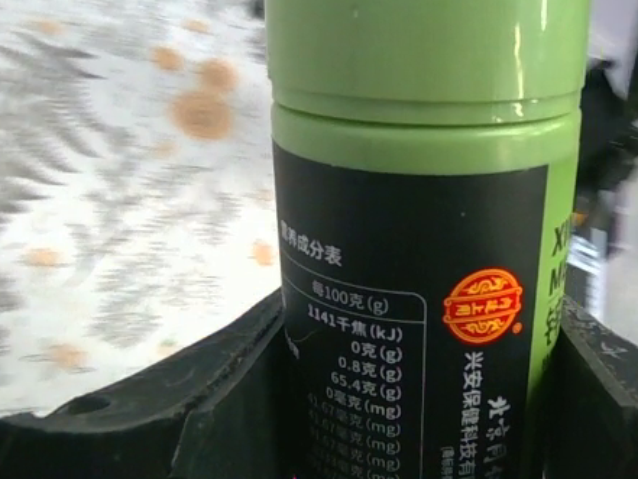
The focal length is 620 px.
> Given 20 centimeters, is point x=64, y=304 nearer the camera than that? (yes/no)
no
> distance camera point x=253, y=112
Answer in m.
Point x=253, y=112 sits about 0.505 meters away.
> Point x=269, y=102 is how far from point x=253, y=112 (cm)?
approx 1.8 centimeters
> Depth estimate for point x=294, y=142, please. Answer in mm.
Roughly 92 millimeters.
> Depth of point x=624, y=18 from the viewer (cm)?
Close to 72.7 centimeters.
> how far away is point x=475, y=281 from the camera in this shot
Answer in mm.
It's 89 millimeters away.
